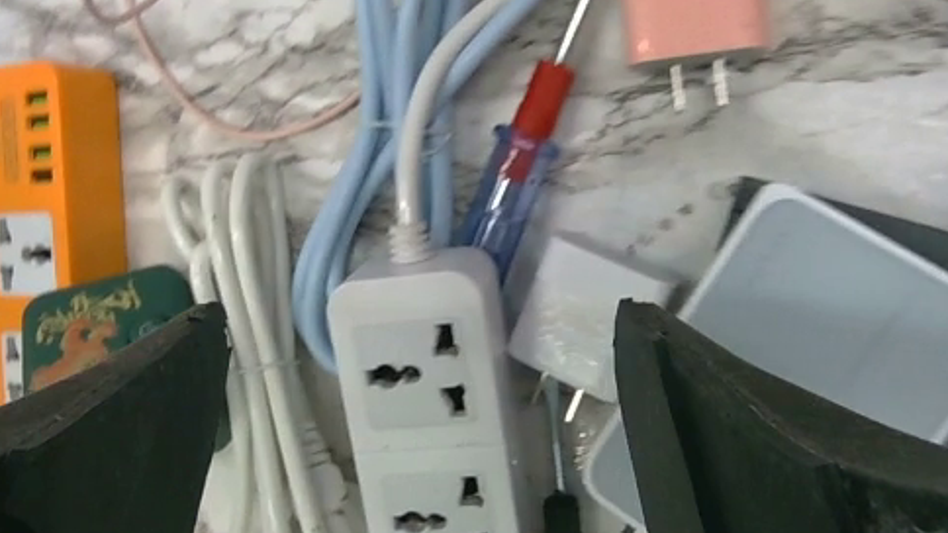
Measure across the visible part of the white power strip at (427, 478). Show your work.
True size ≈ 5.1 cm
Opposite edges: (362, 490), (518, 463)
Size in the image = √((518 − 362)² + (490 − 463)²) = 158 px
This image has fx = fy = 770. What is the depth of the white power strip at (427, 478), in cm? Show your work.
Depth = focal length × true size ÷ size in the image = 770 × 5.1 ÷ 158 = 24.9 cm
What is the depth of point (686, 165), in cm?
25.2
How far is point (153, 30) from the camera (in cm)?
32.4
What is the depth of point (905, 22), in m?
0.229
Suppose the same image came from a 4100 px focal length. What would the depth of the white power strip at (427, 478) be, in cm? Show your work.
Depth = focal length × true size ÷ size in the image = 4100 × 5.1 ÷ 158 = 132.3 cm
